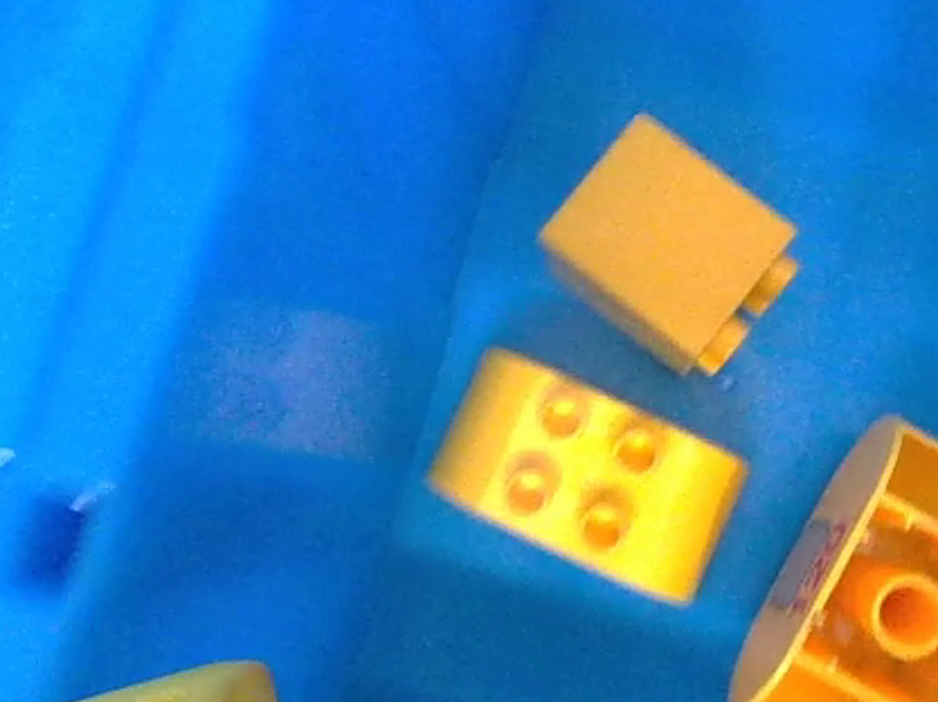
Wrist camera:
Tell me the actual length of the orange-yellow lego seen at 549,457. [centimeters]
About 5.8 centimeters
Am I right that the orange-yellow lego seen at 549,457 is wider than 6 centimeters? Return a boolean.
False
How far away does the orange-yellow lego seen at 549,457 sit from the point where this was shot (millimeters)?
About 169 millimeters
